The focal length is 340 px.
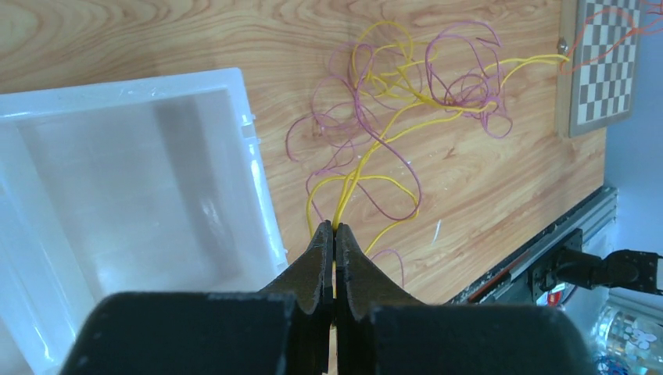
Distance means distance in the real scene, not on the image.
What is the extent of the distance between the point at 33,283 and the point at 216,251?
129 mm

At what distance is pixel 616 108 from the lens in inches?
25.48

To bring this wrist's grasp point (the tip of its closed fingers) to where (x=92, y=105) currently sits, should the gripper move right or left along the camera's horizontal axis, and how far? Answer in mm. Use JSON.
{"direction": "left", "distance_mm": 109}

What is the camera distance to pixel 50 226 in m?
0.155

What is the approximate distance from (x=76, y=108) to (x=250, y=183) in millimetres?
89

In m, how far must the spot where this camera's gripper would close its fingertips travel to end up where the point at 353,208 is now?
0.199

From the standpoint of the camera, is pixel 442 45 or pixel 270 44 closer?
pixel 270 44

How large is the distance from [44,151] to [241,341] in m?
0.241

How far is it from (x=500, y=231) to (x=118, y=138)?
0.506 meters

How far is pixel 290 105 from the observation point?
0.290m

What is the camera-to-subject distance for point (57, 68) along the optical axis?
0.659 feet

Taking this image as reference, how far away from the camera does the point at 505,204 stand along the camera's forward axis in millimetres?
515

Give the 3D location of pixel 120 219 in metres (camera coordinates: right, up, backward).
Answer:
(-0.148, -0.019, -0.229)

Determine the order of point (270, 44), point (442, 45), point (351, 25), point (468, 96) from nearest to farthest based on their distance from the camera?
point (270, 44)
point (351, 25)
point (442, 45)
point (468, 96)

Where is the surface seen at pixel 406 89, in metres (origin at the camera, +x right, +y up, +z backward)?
(0.074, 0.109, -0.363)

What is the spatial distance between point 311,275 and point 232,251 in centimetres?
20.9

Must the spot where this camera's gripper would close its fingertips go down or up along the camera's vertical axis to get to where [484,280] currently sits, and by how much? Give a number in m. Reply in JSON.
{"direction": "down", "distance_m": 0.121}

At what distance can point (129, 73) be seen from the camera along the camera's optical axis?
222 millimetres

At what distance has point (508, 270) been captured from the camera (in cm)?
55.8

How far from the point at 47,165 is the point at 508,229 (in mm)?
561

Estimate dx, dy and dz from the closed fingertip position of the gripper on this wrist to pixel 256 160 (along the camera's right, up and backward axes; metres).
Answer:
(-0.046, 0.035, -0.049)

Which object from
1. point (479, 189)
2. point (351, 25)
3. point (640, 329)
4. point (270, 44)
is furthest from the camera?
point (640, 329)

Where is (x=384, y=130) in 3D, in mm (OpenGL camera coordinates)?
(49, 64, -355)

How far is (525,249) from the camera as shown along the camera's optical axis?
0.583 meters

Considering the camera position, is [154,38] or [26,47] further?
[154,38]

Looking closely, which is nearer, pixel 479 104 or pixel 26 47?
pixel 26 47

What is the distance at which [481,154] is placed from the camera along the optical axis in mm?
459
